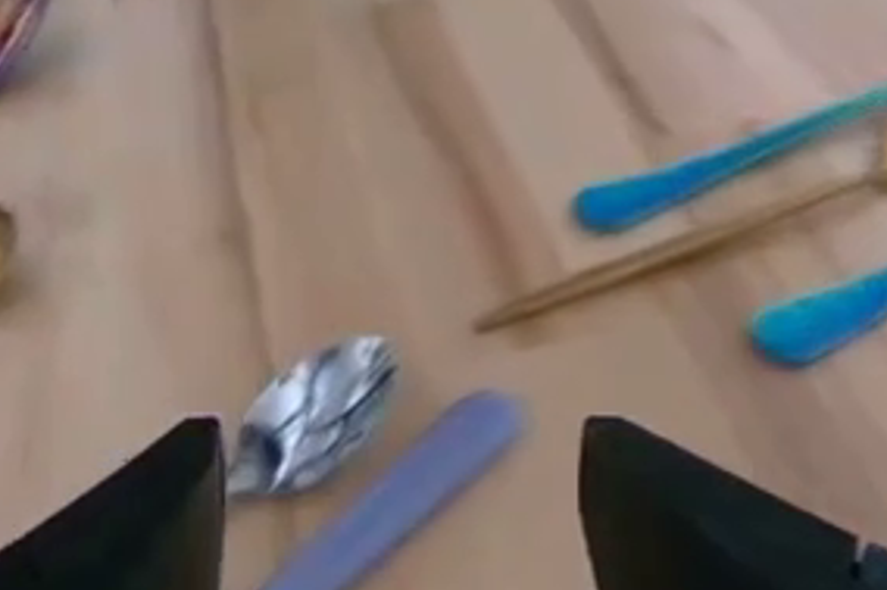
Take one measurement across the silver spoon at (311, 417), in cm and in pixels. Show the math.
Physical size ≈ 2.8 cm
Opposite edges: (273, 379), (348, 454)
Size in the image = √((348 − 273)² + (454 − 379)²) = 106 px
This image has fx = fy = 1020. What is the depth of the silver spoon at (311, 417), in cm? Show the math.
Distance from the camera = focal length × physical size / size in the image = 1020 × 2.8 / 106 = 26.9 cm
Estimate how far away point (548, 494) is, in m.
0.256
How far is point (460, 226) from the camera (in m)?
0.330
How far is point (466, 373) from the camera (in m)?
0.288
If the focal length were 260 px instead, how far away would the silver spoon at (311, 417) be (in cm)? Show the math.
Distance from the camera = focal length × physical size / size in the image = 260 × 2.8 / 106 = 6.9 cm
